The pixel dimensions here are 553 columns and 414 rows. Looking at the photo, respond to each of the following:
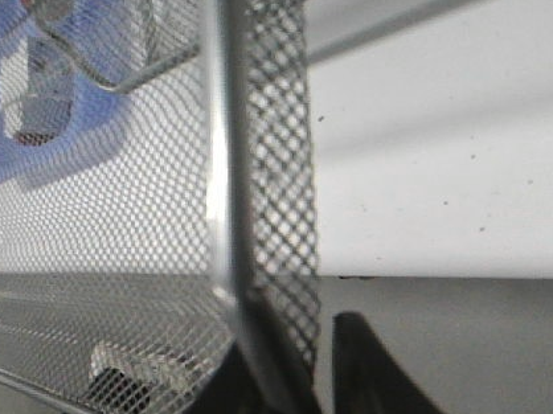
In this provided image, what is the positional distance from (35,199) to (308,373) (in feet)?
0.809

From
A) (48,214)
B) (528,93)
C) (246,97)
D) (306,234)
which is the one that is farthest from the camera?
(48,214)

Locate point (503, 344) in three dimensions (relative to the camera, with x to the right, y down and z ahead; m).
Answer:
(0.329, 0.199, 0.943)

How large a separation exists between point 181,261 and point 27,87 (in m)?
0.141

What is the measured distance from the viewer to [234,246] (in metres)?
0.082

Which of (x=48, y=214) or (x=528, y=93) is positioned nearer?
(x=528, y=93)

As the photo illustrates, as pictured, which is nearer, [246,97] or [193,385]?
[246,97]

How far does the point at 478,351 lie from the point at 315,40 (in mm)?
805

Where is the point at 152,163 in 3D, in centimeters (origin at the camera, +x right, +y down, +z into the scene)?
(-4.8, -1.7, 25.6)

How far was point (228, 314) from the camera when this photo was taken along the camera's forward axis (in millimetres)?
84

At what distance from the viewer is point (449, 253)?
0.687 ft

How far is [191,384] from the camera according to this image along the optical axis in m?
0.196

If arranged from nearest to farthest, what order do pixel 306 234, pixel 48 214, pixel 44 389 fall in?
pixel 306 234
pixel 44 389
pixel 48 214

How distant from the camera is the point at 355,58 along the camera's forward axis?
9.50 inches

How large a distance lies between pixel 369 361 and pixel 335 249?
0.513ft

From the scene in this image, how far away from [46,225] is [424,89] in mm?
183

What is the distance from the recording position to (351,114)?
0.797 feet

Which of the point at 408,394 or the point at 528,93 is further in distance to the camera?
the point at 528,93

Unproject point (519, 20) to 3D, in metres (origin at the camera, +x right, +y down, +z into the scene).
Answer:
(0.071, -0.055, 0.189)

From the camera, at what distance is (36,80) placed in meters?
0.313

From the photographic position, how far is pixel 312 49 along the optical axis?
0.853 feet

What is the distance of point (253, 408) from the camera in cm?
8.5

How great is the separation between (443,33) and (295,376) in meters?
0.153
